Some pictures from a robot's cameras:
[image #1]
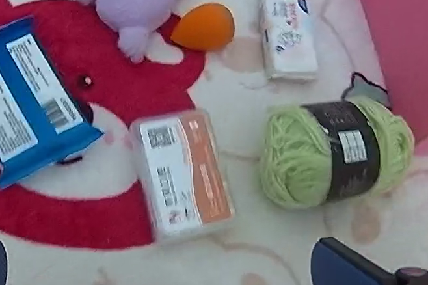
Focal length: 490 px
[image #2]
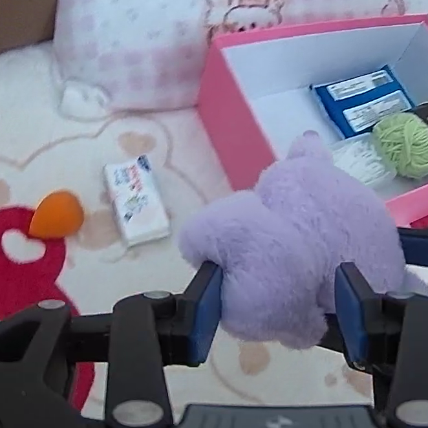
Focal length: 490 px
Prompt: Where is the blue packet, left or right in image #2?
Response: Right.

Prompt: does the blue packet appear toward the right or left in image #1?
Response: Left.

